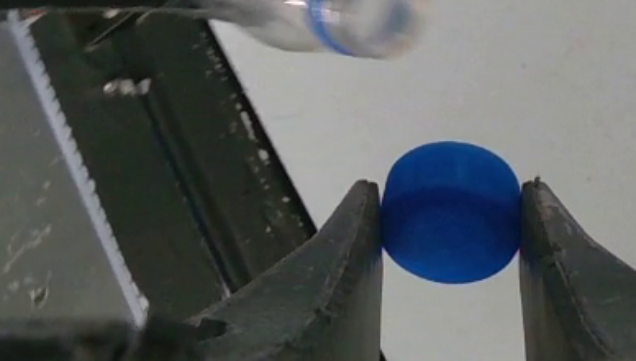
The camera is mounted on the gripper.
The distance from the camera to the point at (559, 82) comes out to 38.4 cm.
The point at (263, 176) sits 45.9 cm from the camera.
The distance between the lens and the point at (397, 50) is 18.9 cm.
Looking through the camera, the point at (490, 2) is about 40.3 cm away.
The camera sees the point at (200, 133) at a depth of 47.9 cm.
